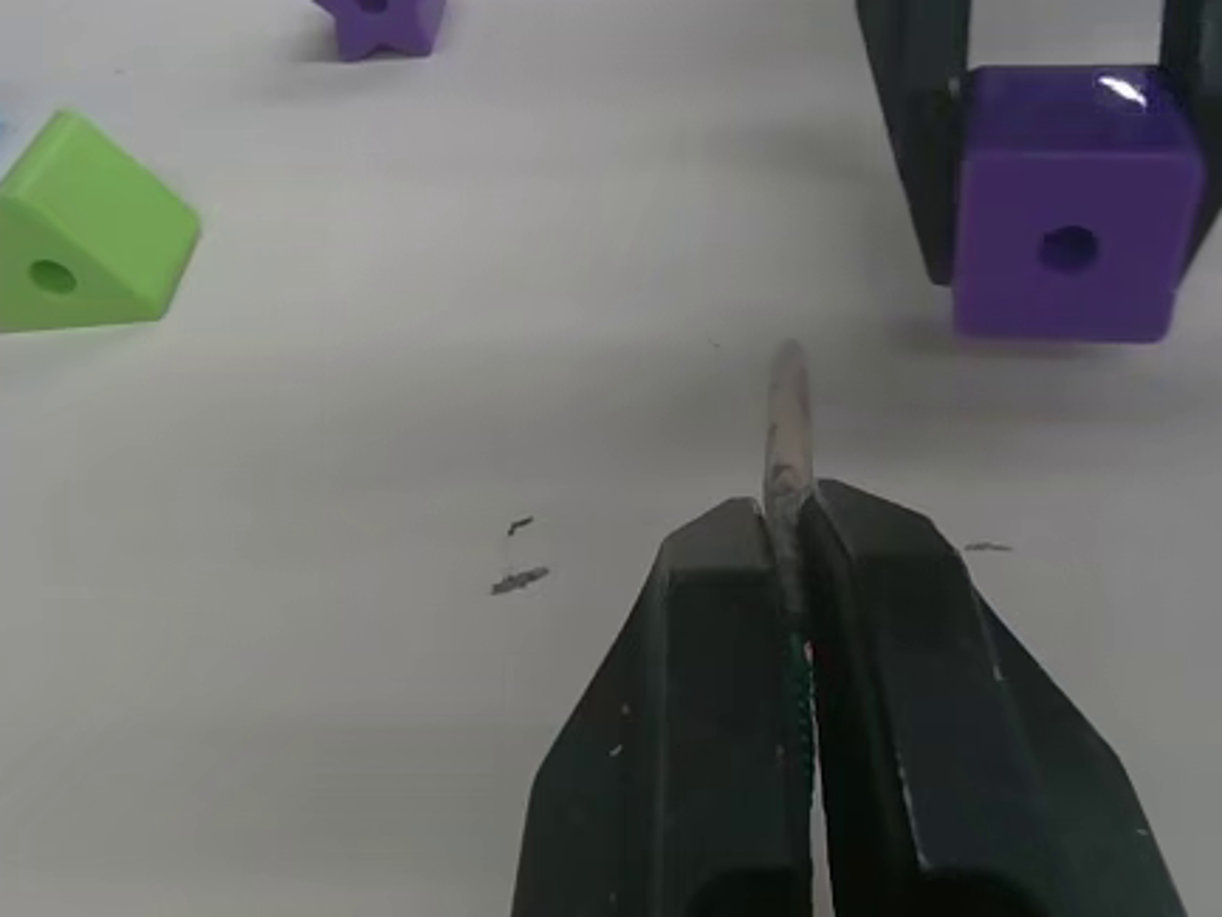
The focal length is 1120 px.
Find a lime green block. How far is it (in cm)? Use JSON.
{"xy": [94, 244], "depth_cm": 19.6}
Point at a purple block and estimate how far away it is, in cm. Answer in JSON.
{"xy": [1085, 173], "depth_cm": 14.1}
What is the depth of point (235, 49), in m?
0.280
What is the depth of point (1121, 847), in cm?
6.2
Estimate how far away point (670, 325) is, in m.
0.188
